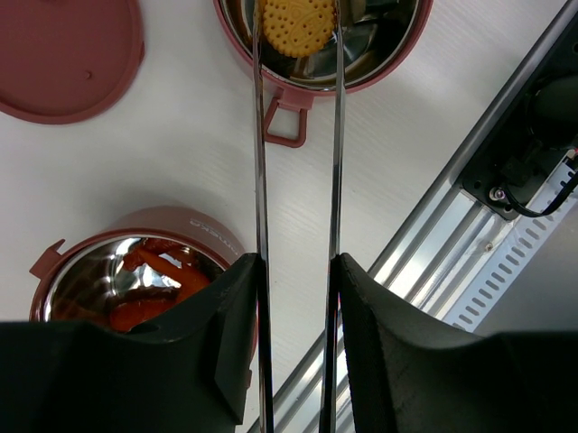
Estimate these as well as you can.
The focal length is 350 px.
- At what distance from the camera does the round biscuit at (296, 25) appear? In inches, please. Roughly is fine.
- 9 inches
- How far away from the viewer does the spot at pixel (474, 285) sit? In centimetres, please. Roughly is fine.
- 36 centimetres
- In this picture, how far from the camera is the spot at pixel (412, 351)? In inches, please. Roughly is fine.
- 2 inches
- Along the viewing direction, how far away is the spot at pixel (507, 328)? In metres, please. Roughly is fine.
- 0.37 metres
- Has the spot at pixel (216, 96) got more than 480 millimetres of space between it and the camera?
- no
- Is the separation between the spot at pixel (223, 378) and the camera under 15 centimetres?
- yes
